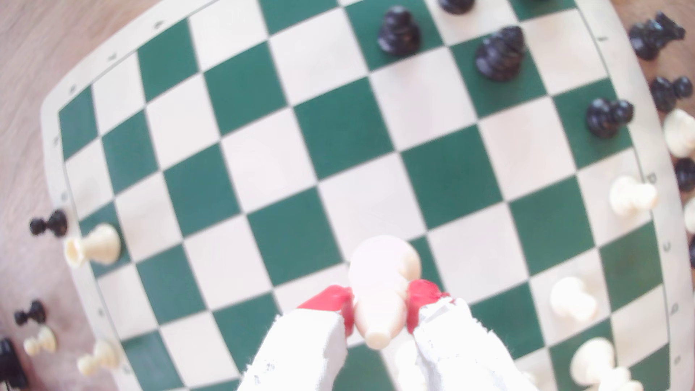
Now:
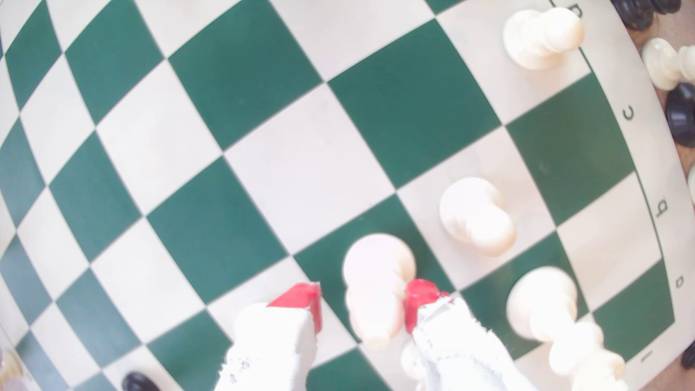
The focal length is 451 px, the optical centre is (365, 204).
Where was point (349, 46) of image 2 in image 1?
[521, 180]
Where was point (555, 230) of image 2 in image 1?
[609, 316]
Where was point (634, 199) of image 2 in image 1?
[658, 301]
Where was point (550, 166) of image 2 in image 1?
[615, 275]
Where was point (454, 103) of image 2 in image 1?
[572, 229]
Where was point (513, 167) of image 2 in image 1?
[595, 273]
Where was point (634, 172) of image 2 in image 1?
[662, 284]
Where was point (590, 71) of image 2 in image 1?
[650, 217]
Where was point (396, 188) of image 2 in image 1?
[529, 277]
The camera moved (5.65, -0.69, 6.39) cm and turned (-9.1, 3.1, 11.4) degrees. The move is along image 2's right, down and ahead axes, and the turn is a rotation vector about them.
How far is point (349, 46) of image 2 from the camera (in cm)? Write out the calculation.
In image 1: (521, 180)
Lens distortion: too large to triangulate
Estimated depth ≈ 12.0 cm
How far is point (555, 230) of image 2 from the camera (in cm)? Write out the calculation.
In image 1: (609, 316)
Lens distortion: too large to triangulate
Estimated depth ≈ 13.0 cm
